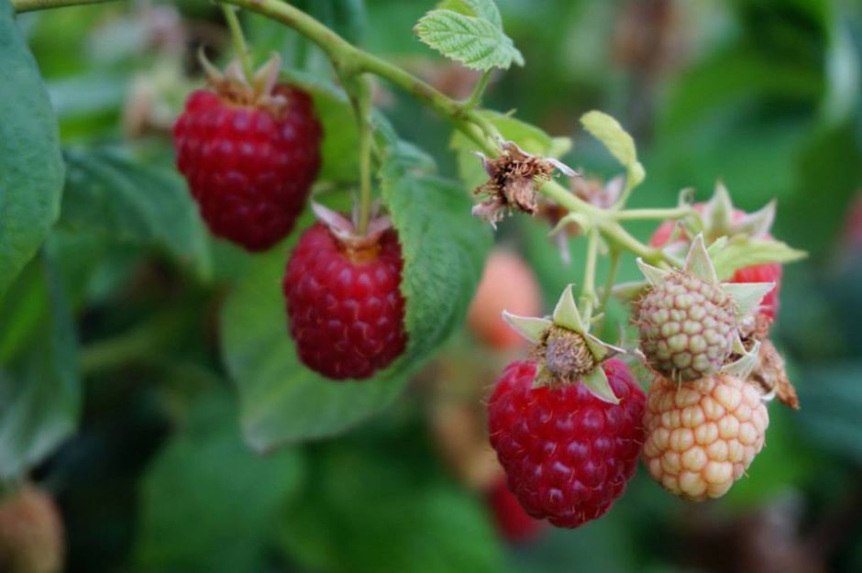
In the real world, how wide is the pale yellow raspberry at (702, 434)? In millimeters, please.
I'd put it at 17 mm.
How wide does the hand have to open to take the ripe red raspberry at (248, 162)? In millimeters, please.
I'd say 20 mm.
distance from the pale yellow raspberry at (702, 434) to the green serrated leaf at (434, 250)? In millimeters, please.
Around 43 mm.
